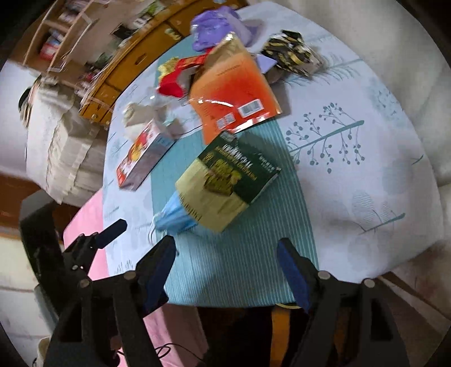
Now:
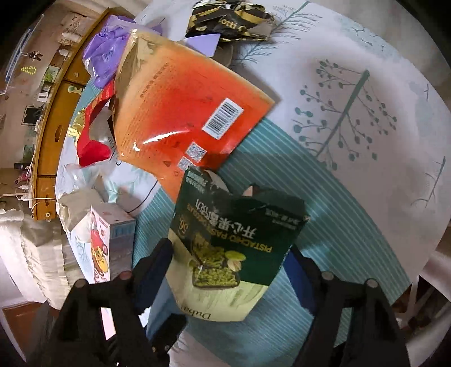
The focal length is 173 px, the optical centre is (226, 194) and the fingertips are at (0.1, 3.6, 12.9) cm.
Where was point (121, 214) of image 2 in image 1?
[168, 133]
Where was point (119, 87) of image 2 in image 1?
[208, 61]
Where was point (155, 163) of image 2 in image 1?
[205, 114]
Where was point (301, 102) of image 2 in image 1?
[300, 120]
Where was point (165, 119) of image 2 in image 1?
[222, 93]
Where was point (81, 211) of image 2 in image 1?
[142, 118]
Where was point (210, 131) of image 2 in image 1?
[241, 111]
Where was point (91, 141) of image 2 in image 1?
[174, 82]
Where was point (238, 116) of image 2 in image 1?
[259, 111]
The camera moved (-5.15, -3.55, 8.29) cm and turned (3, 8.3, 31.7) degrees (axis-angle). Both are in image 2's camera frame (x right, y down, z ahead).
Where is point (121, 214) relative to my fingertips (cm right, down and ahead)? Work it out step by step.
In image 1: (168, 133)
Lens distortion: too large to triangulate
Depth by eye ≈ 16.9 cm
Right of the camera ≈ -11.8 cm
Down from the camera ≈ 2.3 cm
Offset = (right, down, depth) - fingertips = (-11.8, 2.3, 16.9) - (0.1, 3.6, 12.9) = (-11.9, -1.3, 4.0) cm
If I closed now, would that point be between the fingertips? no
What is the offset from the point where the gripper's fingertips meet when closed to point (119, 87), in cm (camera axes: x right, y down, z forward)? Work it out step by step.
In image 1: (208, 61)
Lens distortion: too large to triangulate
Depth by eye ≈ 12.4 cm
Right of the camera ≈ -10.7 cm
Down from the camera ≈ -10.7 cm
Offset = (right, down, depth) - fingertips = (-10.7, -10.7, 12.4) - (0.1, 3.6, 12.9) = (-10.8, -14.3, -0.5) cm
If I closed now, would that point be between the fingertips? no
